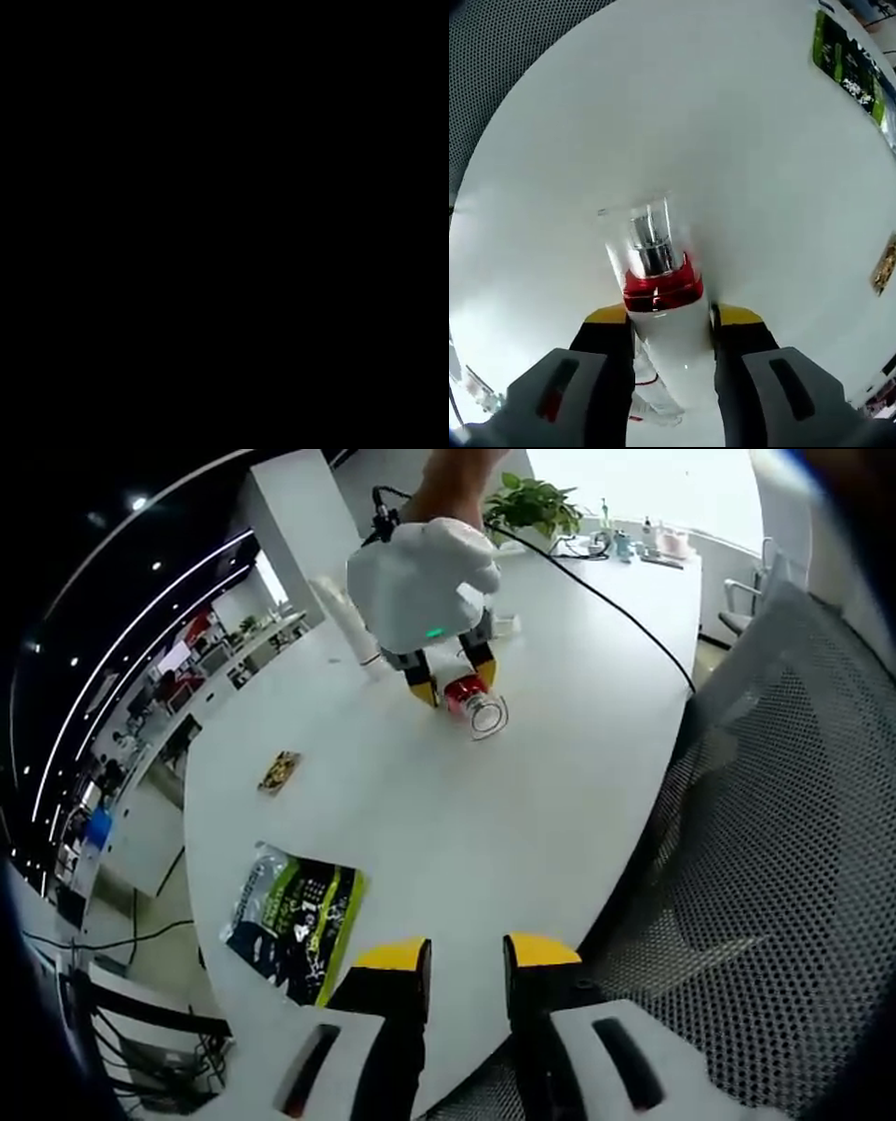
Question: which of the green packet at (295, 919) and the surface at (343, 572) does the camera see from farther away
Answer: the surface at (343, 572)

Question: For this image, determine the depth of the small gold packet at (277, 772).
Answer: 32.8 centimetres

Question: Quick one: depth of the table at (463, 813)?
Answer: 21.4 centimetres

